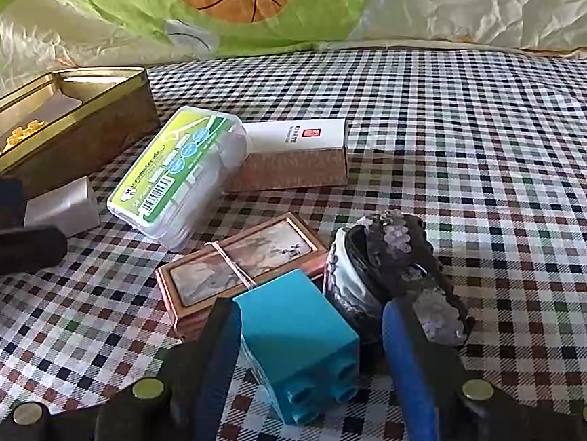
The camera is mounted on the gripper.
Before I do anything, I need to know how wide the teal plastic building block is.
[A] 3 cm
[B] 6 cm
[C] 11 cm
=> A
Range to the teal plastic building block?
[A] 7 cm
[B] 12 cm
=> B
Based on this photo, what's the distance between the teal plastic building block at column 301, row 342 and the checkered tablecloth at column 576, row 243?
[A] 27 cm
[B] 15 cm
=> B
